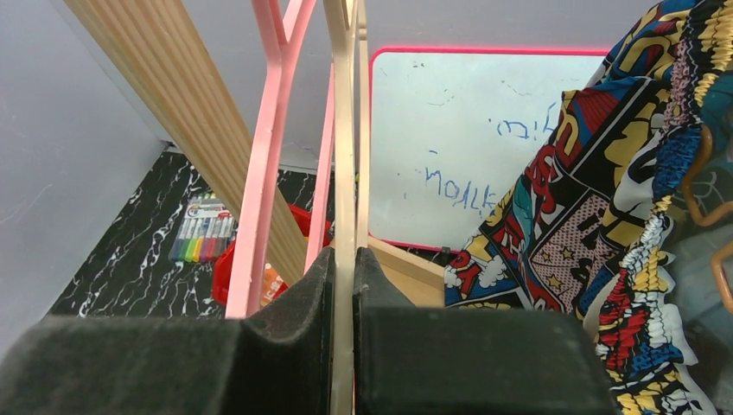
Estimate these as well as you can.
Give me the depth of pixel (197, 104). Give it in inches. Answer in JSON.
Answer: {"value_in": 9.1}
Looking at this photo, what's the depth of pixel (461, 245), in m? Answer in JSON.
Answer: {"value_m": 0.588}
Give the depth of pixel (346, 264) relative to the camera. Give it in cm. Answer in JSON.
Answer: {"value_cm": 12.0}
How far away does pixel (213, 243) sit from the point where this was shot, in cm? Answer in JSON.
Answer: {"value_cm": 65.4}
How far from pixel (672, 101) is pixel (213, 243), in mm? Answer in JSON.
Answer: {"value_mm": 641}
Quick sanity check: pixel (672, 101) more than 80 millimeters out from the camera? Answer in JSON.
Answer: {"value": true}
